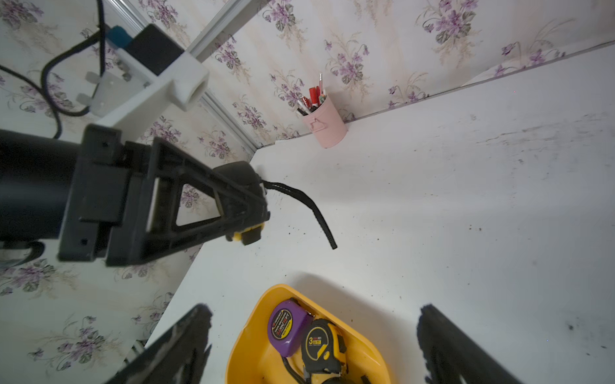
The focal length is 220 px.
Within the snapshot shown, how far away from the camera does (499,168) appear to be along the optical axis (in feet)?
1.13

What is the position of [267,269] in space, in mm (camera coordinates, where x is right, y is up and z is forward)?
(-91, -166, 507)

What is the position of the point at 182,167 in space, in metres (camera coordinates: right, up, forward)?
(-0.077, 0.014, 0.136)

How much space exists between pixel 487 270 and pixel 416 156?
23.1 cm

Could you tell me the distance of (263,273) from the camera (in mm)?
508

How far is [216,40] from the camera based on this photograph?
2.096 ft

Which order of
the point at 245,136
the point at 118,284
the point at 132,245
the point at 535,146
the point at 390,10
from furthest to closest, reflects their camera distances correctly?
the point at 245,136, the point at 118,284, the point at 390,10, the point at 535,146, the point at 132,245

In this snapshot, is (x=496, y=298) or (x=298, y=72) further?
(x=298, y=72)

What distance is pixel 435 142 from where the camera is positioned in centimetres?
44.2

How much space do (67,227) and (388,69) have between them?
0.62m

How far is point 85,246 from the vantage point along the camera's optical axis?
116mm

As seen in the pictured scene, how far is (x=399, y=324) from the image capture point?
304mm

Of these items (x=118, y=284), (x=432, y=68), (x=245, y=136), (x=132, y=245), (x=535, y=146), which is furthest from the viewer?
(x=245, y=136)

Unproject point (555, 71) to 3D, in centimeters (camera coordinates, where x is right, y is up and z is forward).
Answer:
(43.7, 19.9, 38.4)

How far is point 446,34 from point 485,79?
0.13m

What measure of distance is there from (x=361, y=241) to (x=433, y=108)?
333 mm

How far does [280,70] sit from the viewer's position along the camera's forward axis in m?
0.65

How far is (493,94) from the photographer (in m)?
0.43

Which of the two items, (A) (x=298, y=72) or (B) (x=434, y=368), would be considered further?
(A) (x=298, y=72)

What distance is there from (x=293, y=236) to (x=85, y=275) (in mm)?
557

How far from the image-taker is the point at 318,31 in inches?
21.36

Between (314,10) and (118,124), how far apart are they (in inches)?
20.79

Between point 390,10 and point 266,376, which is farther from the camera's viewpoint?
point 390,10
